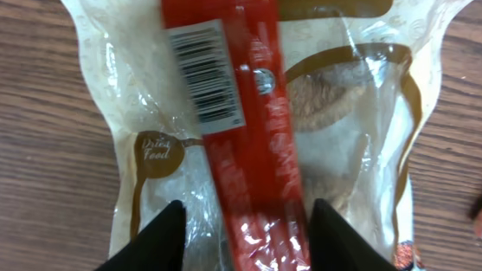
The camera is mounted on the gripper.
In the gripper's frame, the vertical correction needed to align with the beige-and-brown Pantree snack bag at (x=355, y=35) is 5.4 cm up.
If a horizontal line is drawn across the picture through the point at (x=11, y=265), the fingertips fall above it.
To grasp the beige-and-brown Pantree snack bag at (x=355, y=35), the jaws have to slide right.
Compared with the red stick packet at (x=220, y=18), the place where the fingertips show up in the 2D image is lower.
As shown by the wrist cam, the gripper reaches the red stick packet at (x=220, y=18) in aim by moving up.
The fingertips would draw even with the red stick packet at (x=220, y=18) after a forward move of 2.3 cm.
